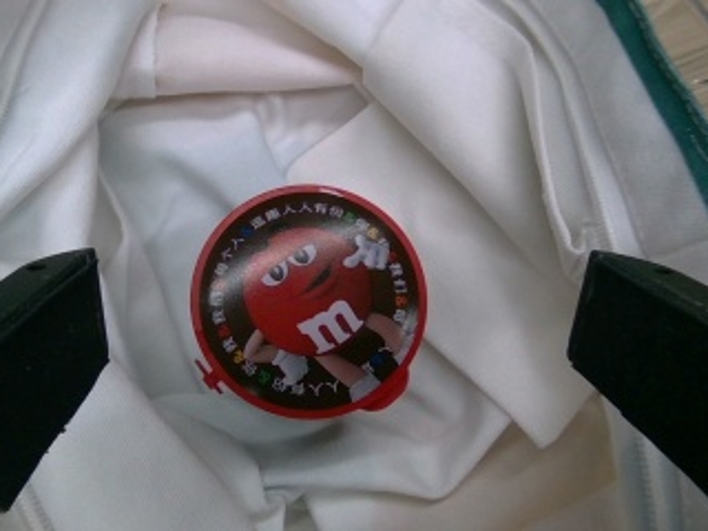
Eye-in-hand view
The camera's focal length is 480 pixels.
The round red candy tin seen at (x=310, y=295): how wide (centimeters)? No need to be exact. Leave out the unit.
6
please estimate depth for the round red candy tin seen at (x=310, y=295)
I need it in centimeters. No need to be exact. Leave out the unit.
13
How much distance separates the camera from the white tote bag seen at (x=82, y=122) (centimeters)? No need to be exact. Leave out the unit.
17
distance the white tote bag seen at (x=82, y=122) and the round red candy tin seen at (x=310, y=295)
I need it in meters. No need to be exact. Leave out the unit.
0.11
